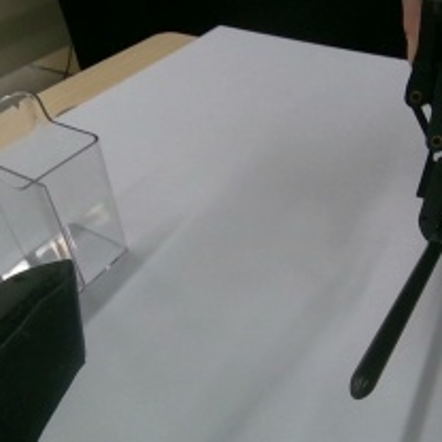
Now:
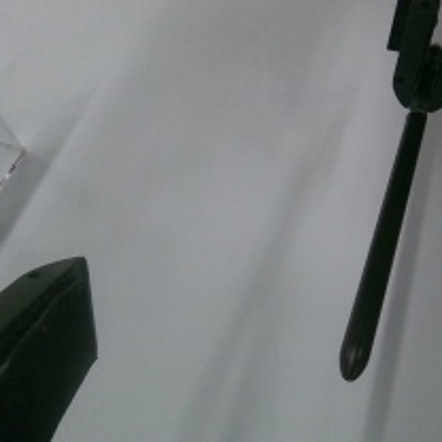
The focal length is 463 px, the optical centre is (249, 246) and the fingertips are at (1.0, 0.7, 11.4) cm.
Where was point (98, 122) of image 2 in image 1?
[187, 237]
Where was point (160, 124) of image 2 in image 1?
[233, 245]
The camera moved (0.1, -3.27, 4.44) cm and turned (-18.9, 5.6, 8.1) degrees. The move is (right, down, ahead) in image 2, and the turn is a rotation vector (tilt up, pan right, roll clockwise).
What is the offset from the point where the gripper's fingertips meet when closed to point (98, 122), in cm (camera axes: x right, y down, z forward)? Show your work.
Same point in image 1: (187, 237)
Lens distortion: small
Corrected for the turn = (187, 237) rotated by (18.9, -5.6, -8.1) degrees = (122, 89)
Parallax in y = 89 - 122 = -33 px
Pixels from centre = 89 - 246 = -157 px
Depth = (focal length × move down - pixels from centre × move ahead) / parallax = (463 × (-3.27) - (-157) × 4.44) / (-33) = (-1514.01 - (-697.08)) / (-33) = -816.93 / (-33) = 24.8 cm
Right of the camera = (x - centre x) × depth / focal length = (98 - 249) × 24.8 / 463 = -8.1 cm
Down from the camera = (y - centre y) × depth / focal length = (122 - 246) × 24.8 / 463 = -6.6 cm
From the fingertips = (right, down, depth) - fingertips = (-8.1, -6.6, 24.8) - (1.0, 0.7, 11.4) = (-9.1, -7.3, 13.4) cm
If I closed now, would that point be between the fingertips? no
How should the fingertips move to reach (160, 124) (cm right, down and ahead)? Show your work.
Same point in image 1: (233, 245)
Lens distortion: small
Corrected for the turn = (233, 245) rotated by (18.9, -5.6, -8.1) degrees = (174, 92)
Parallax in y = 92 - 124 = -32 px
Pixels from centre = 92 - 246 = -154 px
Depth = (focal length × move down - pixels from centre × move ahead) / parallax = (463 × (-3.27) - (-154) × 4.44) / (-32) = (-1514.01 - (-683.76)) / (-32) = -830.25 / (-32) = 25.9 cm
Right of the camera = (x - centre x) × depth / focal length = (160 - 249) × 25.9 / 463 = -5.0 cm
Down from the camera = (y - centre y) × depth / focal length = (124 - 246) × 25.9 / 463 = -6.8 cm
From the fingertips = (right, down, depth) - fingertips = (-5.0, -6.8, 25.9) - (1.0, 0.7, 11.4) = (-6.0, -7.5, 14.5) cm
If I closed now, would that point be between the fingertips? no
